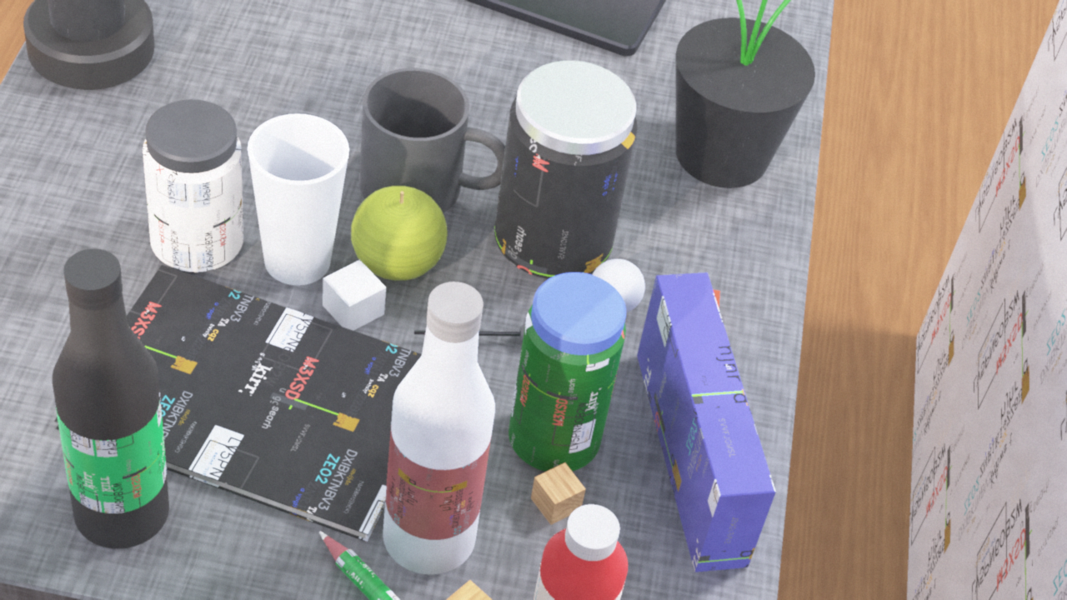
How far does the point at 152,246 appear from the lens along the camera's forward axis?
1.260 metres

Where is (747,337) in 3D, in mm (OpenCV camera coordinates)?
(155, 28, 1279)

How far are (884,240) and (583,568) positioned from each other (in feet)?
4.609

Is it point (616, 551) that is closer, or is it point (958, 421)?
point (616, 551)

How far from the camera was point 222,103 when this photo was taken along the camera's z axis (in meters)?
1.379

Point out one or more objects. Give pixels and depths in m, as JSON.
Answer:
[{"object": "bottle", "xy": [439, 440], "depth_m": 1.014}, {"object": "book", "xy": [272, 400], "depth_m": 1.184}]

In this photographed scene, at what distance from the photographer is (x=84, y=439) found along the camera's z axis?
3.355ft

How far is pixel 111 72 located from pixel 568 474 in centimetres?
50.0

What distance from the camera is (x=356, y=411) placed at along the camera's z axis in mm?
1186

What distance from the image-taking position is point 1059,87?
1741mm

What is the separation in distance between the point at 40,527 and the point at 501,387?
1.052ft

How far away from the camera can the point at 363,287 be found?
1.230m

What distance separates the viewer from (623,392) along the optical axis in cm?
123.4

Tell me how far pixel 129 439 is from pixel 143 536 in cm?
10.4

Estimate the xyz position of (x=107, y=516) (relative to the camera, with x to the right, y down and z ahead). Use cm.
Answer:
(-26.1, 13.3, 108.0)

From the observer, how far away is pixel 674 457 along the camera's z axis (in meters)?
1.172

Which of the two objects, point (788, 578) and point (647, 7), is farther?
point (788, 578)

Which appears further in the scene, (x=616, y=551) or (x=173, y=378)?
(x=173, y=378)
